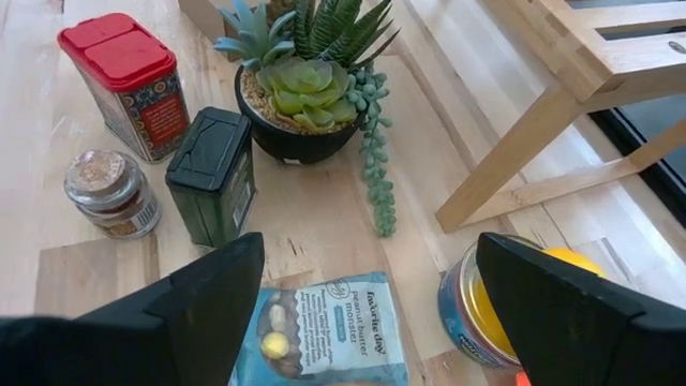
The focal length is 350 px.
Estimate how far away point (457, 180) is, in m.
0.325
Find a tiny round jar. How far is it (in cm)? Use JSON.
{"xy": [108, 189], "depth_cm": 19.9}
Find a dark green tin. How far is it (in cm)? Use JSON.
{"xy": [210, 177], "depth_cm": 18.6}
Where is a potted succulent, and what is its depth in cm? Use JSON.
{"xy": [308, 85], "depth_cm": 23.8}
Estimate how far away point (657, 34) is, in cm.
18.5
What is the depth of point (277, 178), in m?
0.289
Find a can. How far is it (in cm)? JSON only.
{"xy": [122, 59], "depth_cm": 21.6}
